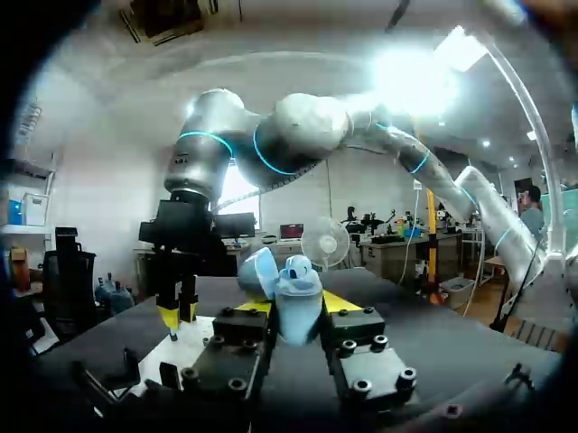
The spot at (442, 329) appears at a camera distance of 19.0 centimeters.
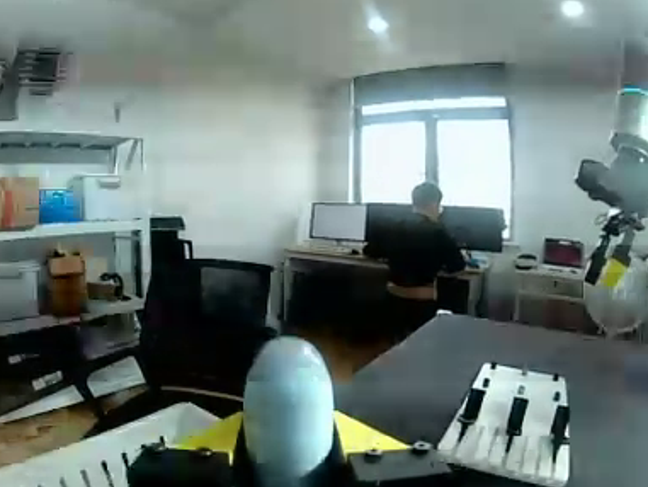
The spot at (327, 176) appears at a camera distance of 356.1 centimeters.
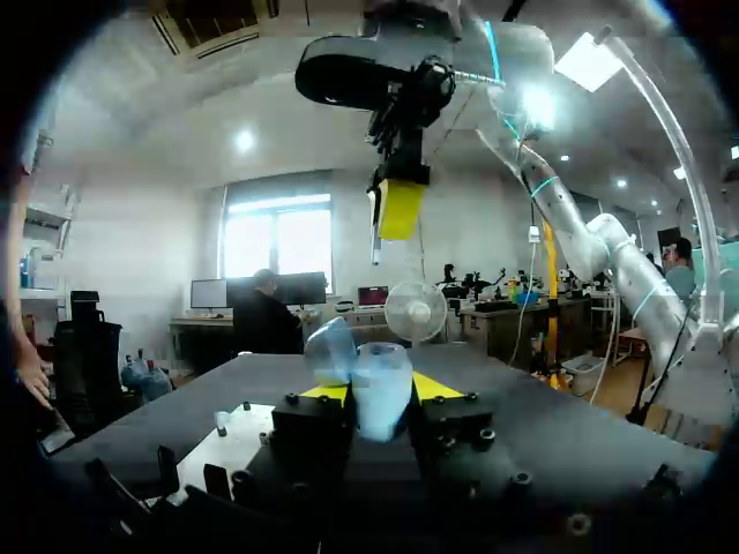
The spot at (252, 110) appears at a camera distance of 151.3 centimeters.
